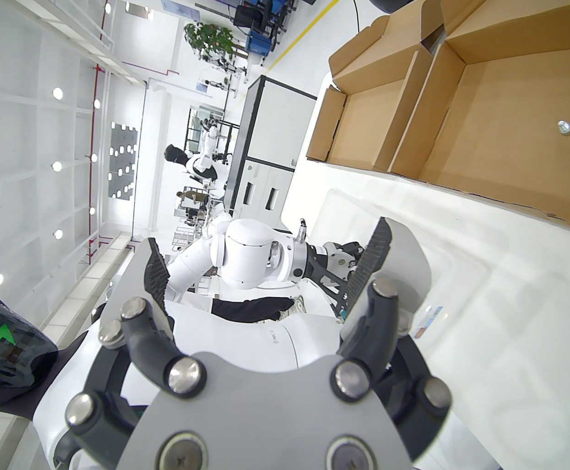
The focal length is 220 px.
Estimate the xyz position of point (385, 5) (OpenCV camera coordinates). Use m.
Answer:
(0.600, -1.360, 1.199)

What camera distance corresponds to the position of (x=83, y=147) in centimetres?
444.6

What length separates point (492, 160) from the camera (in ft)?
0.98

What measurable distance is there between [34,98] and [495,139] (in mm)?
5522

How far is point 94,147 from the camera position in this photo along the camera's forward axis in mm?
4807

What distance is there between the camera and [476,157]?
32.0 centimetres

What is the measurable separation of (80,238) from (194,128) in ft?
12.83

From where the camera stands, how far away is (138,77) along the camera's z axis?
4.83 metres

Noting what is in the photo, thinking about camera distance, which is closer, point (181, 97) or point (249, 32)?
point (249, 32)

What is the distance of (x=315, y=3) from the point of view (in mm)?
2741

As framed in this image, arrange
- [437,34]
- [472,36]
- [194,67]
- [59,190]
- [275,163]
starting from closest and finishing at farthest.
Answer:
[472,36] → [437,34] → [275,163] → [59,190] → [194,67]

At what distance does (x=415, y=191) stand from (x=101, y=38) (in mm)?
6721

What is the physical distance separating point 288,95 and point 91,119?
597.3 centimetres

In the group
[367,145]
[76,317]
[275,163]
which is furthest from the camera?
[76,317]

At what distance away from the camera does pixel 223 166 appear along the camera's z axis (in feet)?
7.61

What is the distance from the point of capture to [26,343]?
340 mm

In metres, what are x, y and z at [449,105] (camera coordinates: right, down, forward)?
(0.276, -0.217, 0.360)

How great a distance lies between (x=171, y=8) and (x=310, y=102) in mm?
4702

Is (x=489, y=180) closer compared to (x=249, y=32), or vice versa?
(x=489, y=180)

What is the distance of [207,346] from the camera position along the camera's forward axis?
0.41m

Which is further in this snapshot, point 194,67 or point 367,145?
point 194,67

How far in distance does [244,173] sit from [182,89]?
578.9cm

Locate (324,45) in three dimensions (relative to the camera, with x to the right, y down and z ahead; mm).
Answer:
(439, -2146, 2370)
